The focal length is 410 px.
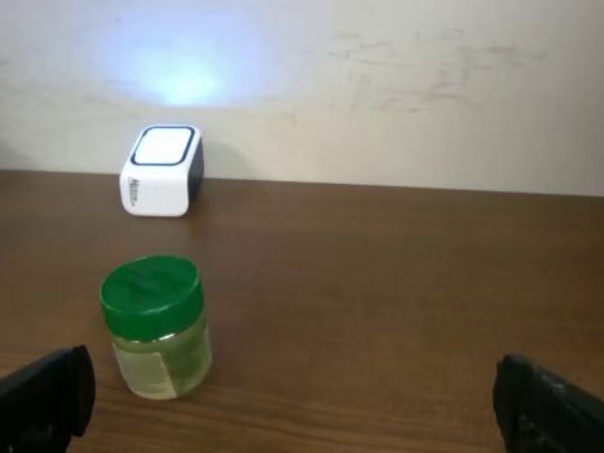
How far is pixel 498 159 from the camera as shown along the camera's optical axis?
0.594 m

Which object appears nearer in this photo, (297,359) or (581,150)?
(297,359)

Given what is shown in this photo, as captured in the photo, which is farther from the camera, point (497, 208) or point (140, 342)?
point (497, 208)

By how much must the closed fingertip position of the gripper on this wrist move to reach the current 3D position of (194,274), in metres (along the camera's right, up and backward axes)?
(-0.068, 0.002, -0.177)

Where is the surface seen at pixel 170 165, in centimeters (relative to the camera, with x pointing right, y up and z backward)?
(-17.1, 7.9, -52.1)

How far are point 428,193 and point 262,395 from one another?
41.5cm

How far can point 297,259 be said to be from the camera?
45.1cm

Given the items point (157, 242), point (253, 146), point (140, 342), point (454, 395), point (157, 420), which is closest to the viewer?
point (140, 342)

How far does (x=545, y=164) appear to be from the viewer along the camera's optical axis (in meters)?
0.591

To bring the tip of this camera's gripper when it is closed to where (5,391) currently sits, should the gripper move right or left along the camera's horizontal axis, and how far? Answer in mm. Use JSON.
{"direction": "left", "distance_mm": 48}

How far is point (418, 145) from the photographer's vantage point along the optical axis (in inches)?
23.52

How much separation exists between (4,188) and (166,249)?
357mm

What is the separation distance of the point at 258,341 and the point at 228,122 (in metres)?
0.376

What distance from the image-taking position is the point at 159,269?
0.278 meters

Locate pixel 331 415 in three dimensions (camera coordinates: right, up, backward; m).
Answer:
(0.020, -0.130, -0.281)

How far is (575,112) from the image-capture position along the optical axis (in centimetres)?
55.5

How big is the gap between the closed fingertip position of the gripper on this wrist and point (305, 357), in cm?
24.1

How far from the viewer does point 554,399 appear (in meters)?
0.076

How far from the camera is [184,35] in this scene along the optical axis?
0.557 m

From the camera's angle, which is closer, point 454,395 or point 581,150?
point 454,395

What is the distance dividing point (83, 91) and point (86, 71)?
32mm

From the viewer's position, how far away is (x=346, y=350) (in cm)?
33.5

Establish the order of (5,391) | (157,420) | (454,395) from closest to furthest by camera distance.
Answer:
1. (5,391)
2. (157,420)
3. (454,395)

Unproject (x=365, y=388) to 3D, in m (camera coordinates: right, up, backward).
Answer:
(0.046, -0.119, -0.301)

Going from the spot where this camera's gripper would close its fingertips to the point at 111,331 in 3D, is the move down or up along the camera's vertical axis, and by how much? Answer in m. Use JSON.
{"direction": "down", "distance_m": 0.034}

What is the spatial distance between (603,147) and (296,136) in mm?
423

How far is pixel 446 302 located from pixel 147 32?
521mm
